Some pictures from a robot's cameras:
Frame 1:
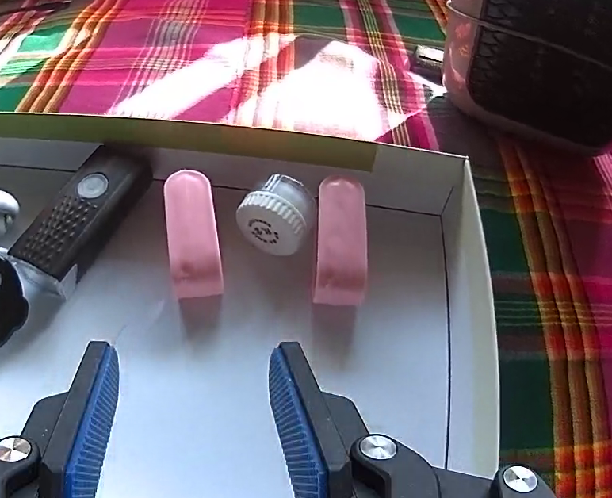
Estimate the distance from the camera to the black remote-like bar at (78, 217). 16.5 cm.
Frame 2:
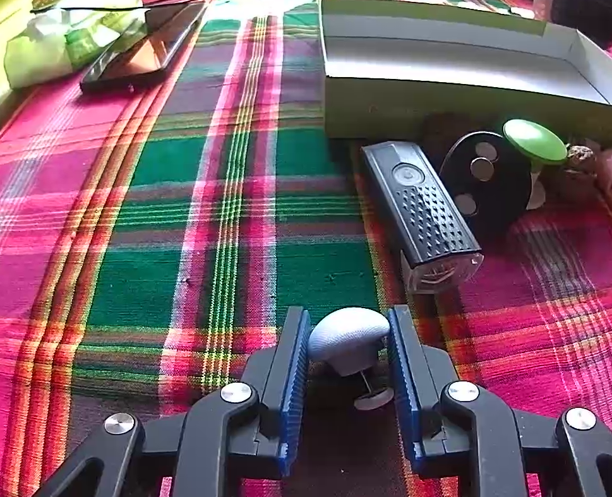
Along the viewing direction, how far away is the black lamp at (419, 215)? 13.1 cm.
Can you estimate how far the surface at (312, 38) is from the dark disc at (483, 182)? 20.5 cm.
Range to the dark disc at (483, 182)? 15.0 cm.
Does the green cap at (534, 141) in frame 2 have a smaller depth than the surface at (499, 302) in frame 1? Yes.
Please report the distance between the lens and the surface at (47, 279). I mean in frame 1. 15.3 cm.
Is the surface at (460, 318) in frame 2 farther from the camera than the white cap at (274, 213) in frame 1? No.
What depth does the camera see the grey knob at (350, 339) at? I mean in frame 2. 10.8 cm.
